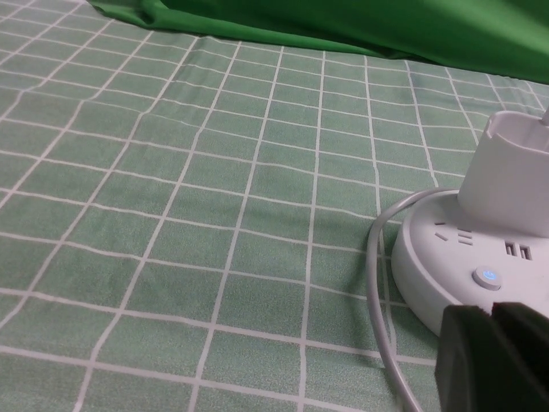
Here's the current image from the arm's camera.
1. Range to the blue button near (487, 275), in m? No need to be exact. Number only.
0.28
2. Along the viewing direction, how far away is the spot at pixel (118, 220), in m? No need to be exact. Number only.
0.34
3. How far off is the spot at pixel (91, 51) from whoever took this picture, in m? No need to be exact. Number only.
0.54
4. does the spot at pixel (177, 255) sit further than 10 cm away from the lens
Yes.
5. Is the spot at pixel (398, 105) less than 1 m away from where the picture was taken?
Yes.
